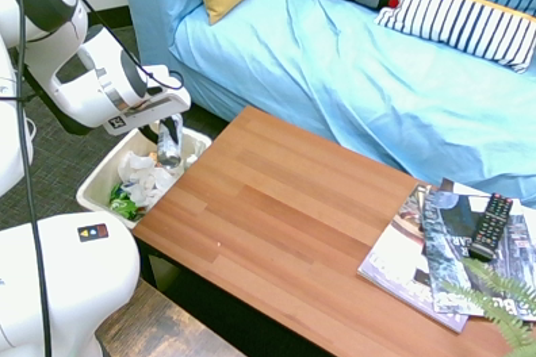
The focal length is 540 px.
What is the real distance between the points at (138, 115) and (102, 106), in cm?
21.8
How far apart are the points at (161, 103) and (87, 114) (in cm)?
23.5
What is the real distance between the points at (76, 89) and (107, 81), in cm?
9.8
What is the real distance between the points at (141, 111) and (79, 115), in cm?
21.9
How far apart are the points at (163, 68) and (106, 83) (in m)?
0.190
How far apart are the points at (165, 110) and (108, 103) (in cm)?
21.6
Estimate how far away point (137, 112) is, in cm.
116.8
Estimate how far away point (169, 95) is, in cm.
113.6
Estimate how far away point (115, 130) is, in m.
1.201
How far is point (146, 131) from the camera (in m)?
1.222
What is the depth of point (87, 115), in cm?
94.8
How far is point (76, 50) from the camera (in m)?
0.804
